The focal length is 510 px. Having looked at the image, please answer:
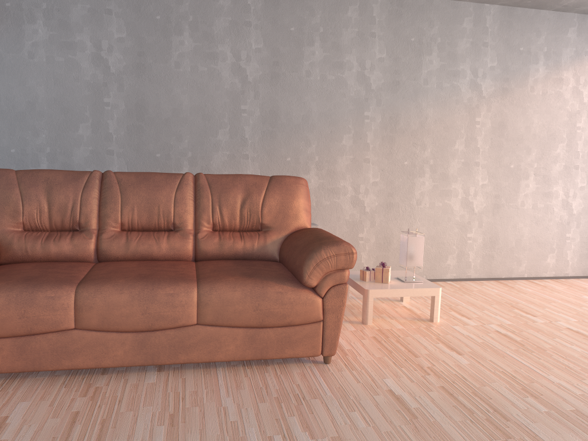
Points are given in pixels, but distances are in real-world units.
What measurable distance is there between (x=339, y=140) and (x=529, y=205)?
6.41 feet

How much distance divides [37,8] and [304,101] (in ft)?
6.90

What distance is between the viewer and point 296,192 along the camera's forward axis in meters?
3.30

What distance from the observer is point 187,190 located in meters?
3.15

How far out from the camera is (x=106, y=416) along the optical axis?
2.08 meters

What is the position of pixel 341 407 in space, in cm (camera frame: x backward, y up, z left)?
(-222, -81, -21)

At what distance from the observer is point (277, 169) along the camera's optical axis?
424cm

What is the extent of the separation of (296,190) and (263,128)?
3.51ft

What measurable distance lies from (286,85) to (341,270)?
82.0 inches

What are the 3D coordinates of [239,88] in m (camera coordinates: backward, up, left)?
(-4.10, 1.06, 0.44)

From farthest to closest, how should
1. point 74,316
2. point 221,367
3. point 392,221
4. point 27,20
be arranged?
1. point 392,221
2. point 27,20
3. point 221,367
4. point 74,316

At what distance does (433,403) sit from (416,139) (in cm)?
270

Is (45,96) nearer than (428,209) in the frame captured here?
Yes

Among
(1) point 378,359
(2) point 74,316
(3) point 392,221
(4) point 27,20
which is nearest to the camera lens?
(2) point 74,316

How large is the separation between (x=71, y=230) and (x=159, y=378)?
1.12 metres

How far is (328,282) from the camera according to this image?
260cm

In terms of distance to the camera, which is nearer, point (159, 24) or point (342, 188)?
point (159, 24)

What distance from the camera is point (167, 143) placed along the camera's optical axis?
4.03m

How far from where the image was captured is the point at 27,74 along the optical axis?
3768mm

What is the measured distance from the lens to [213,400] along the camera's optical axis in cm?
225

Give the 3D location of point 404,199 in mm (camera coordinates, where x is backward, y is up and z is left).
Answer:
(-4512, 186, -979)

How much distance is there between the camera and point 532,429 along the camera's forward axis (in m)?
2.08
